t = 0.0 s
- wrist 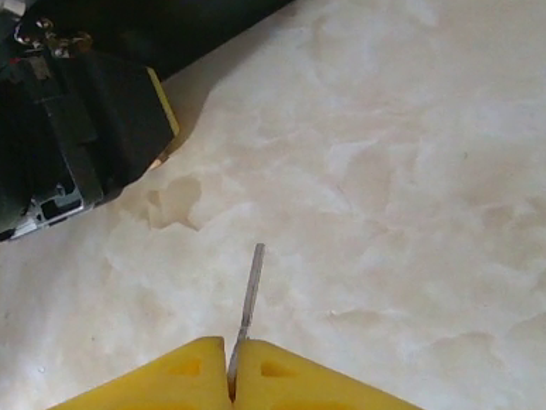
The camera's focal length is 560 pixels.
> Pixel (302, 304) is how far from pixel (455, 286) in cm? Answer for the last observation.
The Euclidean distance from pixel (455, 286) to pixel (302, 304) measures 5.9 centimeters.
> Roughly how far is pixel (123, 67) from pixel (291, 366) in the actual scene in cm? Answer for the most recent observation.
The actual distance between pixel (123, 67) and pixel (291, 366) is close to 19.0 centimeters.
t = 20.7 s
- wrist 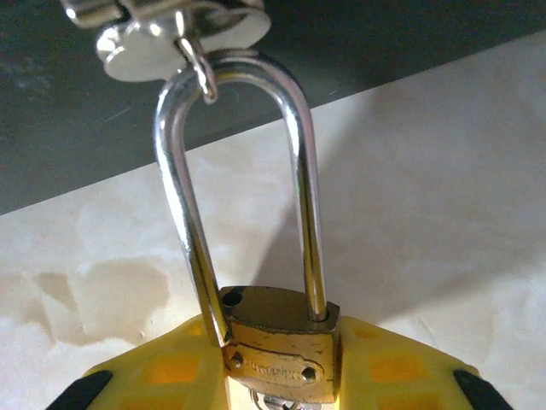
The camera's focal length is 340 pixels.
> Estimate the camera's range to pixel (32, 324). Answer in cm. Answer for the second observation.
The estimated depth of pixel (32, 324) from the camera is 10.0 centimeters.
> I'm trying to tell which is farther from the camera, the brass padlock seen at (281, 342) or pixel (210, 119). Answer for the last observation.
Between pixel (210, 119) and the brass padlock seen at (281, 342), the one that lies farther from the camera is pixel (210, 119).
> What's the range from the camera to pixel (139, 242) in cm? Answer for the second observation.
Measured from the camera, pixel (139, 242) is 10.1 centimeters away.
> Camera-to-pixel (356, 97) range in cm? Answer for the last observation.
From the lens, pixel (356, 97) is about 10.3 centimeters away.
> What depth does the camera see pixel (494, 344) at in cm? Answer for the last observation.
The distance from the camera to pixel (494, 344) is 9.8 centimeters.
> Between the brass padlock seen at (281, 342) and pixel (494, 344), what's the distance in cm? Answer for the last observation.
The distance of the brass padlock seen at (281, 342) from pixel (494, 344) is about 6.9 centimeters.
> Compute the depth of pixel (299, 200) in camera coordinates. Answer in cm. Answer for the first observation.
Looking through the camera, pixel (299, 200) is about 23.2 centimeters away.
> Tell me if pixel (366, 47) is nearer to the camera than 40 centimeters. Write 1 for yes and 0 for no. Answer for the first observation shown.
1
